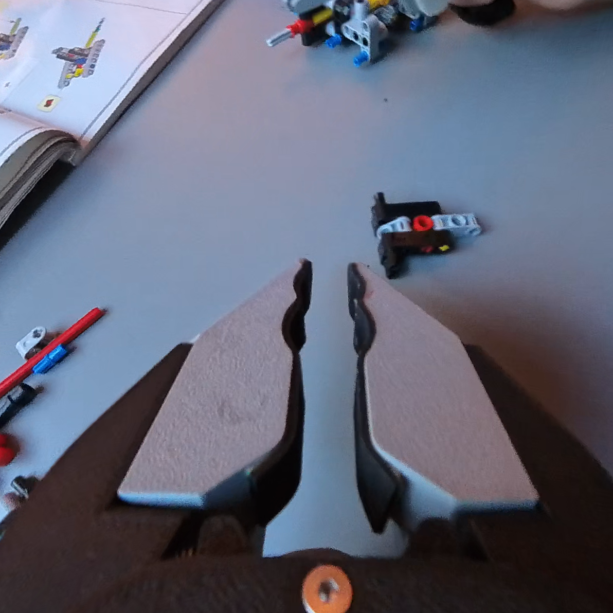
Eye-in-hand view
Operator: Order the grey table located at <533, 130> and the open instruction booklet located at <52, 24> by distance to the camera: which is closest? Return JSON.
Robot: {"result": "grey table"}
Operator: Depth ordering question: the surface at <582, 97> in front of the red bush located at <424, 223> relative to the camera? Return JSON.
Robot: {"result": false}
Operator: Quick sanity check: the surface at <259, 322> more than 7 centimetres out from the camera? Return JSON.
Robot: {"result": true}
